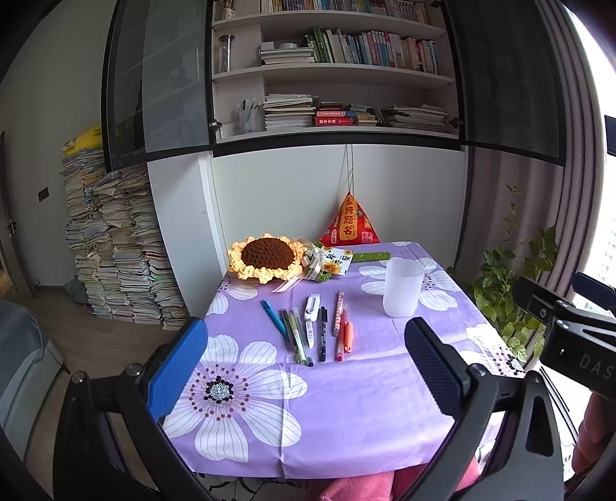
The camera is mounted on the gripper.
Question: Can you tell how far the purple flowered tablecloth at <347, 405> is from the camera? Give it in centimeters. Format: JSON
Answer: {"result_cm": 27.2}

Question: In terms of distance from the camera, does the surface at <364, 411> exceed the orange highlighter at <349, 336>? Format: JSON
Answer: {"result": false}

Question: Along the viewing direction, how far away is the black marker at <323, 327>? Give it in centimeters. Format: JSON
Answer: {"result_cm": 41.3}

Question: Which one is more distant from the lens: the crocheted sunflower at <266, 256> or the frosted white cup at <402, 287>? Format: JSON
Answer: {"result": "crocheted sunflower"}

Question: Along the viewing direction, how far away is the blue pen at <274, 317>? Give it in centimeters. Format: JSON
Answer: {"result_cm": 44.3}

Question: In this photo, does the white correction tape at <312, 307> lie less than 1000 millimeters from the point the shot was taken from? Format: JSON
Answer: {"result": true}

